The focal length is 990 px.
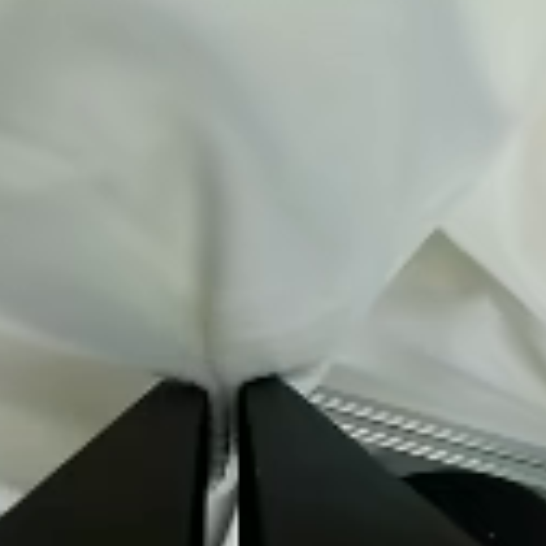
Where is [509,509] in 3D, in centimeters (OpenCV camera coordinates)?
(9.8, 9.8, 42.0)

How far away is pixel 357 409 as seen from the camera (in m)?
0.408

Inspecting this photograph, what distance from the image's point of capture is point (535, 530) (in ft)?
1.386

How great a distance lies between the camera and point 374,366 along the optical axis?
15.60 inches

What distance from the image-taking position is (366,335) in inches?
15.26

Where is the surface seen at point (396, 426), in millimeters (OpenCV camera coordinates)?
(50, 63, 411)

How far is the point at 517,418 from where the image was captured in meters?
0.404

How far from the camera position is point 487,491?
1.373 ft

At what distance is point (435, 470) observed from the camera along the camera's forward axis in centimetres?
42.0

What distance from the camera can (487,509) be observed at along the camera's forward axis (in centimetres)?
41.9

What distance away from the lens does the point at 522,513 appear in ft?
1.380
